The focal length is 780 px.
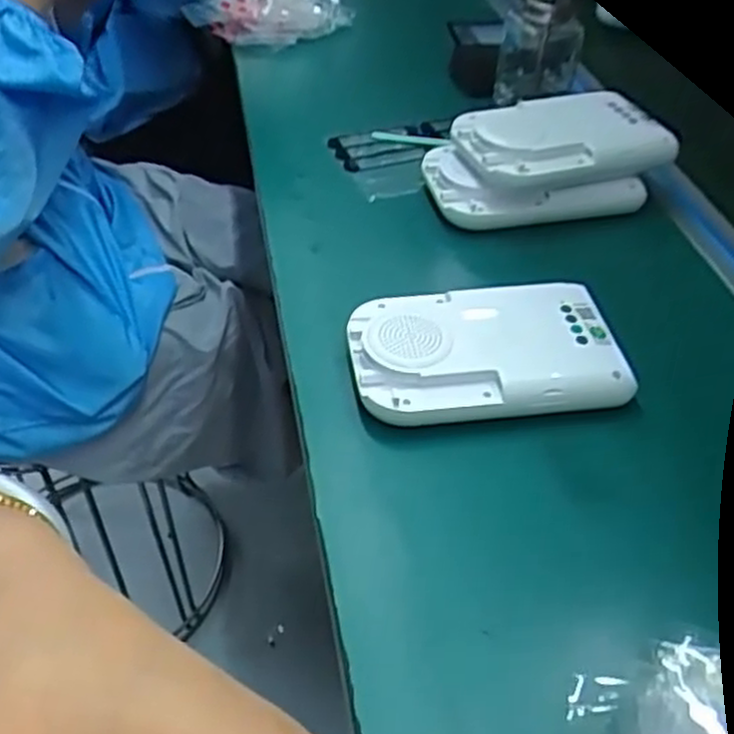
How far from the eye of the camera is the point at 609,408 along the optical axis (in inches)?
16.91

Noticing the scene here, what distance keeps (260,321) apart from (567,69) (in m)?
0.377

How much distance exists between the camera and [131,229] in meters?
0.783

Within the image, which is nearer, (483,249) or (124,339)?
(483,249)

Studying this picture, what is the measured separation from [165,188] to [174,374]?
0.694ft

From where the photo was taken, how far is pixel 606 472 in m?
0.407

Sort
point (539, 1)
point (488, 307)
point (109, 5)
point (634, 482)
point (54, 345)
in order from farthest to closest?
point (109, 5), point (54, 345), point (539, 1), point (488, 307), point (634, 482)

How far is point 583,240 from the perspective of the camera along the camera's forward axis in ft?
1.859

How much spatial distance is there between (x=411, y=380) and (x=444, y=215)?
18.5cm

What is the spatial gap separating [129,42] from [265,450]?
1.927ft

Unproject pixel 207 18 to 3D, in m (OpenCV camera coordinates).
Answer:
(-0.170, -0.372, 0.830)

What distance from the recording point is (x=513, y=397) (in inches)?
16.48

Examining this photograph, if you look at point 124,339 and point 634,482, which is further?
point 124,339

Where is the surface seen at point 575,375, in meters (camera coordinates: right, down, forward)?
(0.114, 0.005, 0.423)

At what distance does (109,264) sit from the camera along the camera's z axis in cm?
75.0

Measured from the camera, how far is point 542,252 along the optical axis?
1.834 ft

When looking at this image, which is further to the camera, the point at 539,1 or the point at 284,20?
the point at 284,20

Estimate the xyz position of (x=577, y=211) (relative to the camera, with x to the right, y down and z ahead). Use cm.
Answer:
(15.2, -11.2, 56.0)

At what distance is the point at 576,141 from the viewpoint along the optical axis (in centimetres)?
55.0

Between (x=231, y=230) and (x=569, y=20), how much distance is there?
0.381 meters

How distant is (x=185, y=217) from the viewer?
2.673 feet

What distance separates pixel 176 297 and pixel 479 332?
1.383ft

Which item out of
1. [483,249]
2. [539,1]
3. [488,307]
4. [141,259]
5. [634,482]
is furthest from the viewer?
[141,259]
